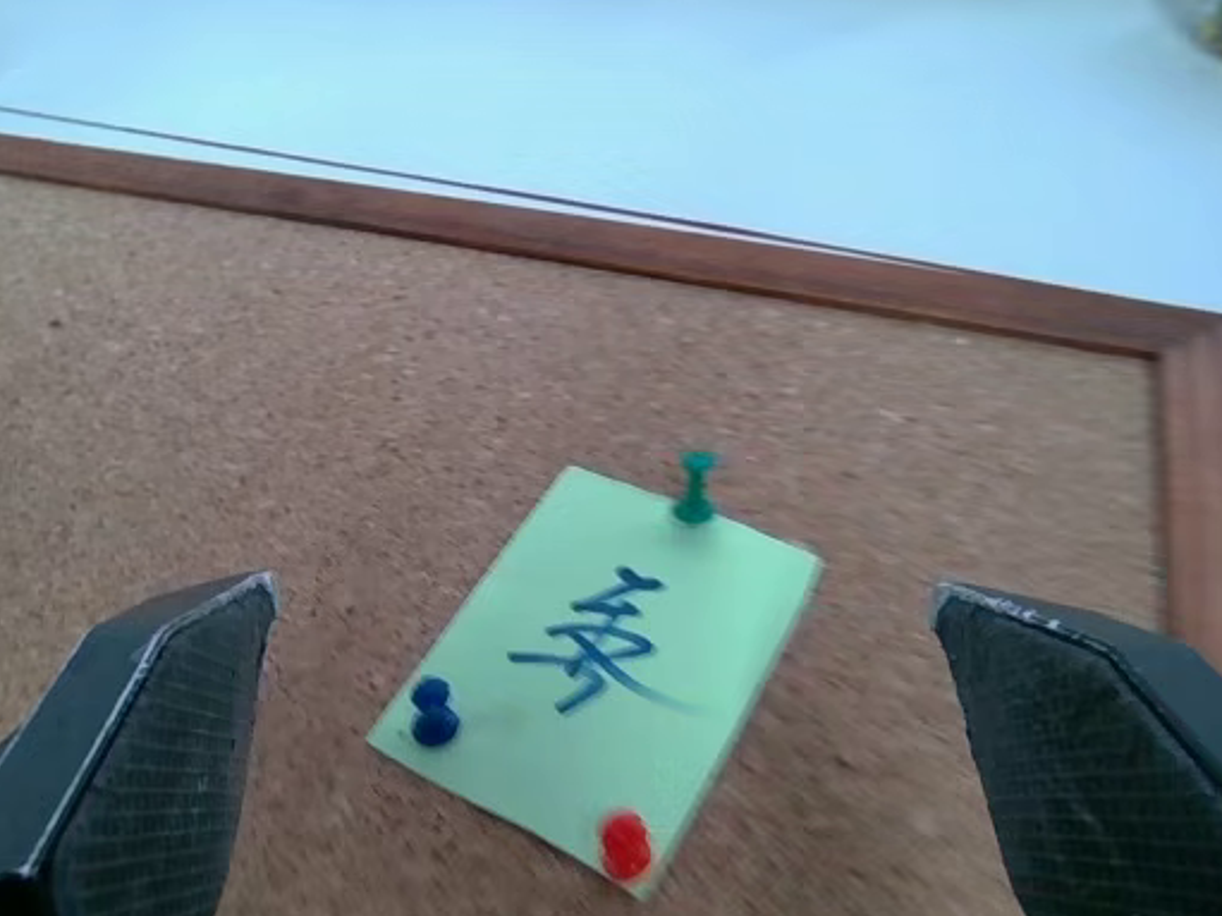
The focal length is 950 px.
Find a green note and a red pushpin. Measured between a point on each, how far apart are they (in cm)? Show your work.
Green note: at (553, 752), depth ≈ 15.3 cm
Red pushpin: at (627, 843), depth ≈ 14.1 cm
Offset in the image plane ≈ 1.5 cm
Depth offset = 15.3 − 14.1 = 1.2 cm
Distance = √(offset in the image plane² + depth offset²) = √(1.5² + 1.2²) = 1.9 cm
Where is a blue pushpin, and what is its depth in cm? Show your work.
Pixel: (436, 723)
Opposite edges: (435, 678), (435, 747)
Span in the image = 747 − 678 = 69 px
Actual span ≈ 1.2 cm
Depth = focal length × actual span ÷ span in the image = 950 × 1.2 ÷ 69 = 16.5 cm
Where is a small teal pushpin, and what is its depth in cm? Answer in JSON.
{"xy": [692, 508], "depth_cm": 18.0}
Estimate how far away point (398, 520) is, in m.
0.19
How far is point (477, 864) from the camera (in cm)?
14.2
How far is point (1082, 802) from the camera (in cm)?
7.6
